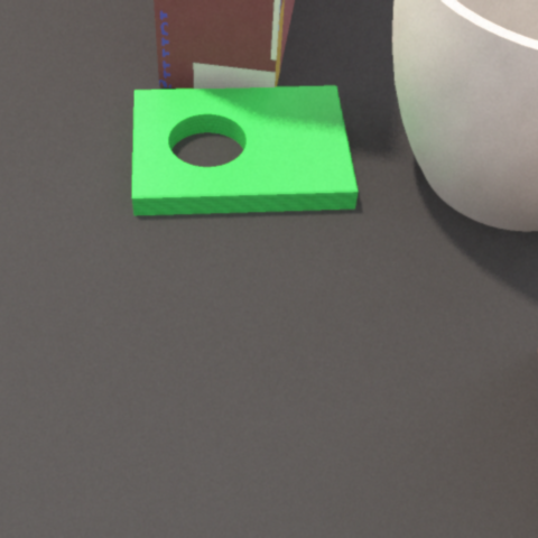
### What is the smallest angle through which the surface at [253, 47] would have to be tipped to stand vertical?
0 degrees

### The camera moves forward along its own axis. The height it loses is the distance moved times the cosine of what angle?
39 degrees

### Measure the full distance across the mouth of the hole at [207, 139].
2.5 cm

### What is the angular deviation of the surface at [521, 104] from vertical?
3 degrees

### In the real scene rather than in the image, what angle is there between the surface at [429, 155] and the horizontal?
71 degrees

